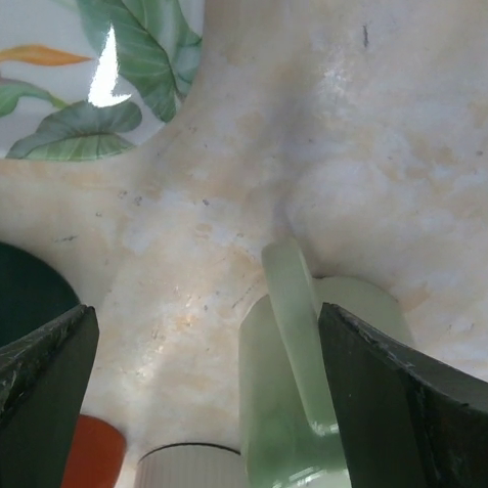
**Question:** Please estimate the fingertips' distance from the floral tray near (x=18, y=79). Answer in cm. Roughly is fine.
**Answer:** 10 cm, roughly.

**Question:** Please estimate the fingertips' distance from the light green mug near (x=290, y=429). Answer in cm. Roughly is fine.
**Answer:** 5 cm, roughly.

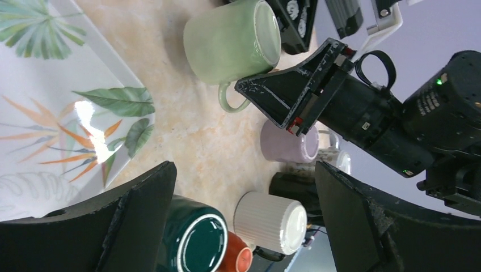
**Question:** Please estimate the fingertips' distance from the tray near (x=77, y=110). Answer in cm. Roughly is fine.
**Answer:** 18 cm, roughly.

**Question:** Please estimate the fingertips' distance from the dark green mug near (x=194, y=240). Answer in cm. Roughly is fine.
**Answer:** 14 cm, roughly.

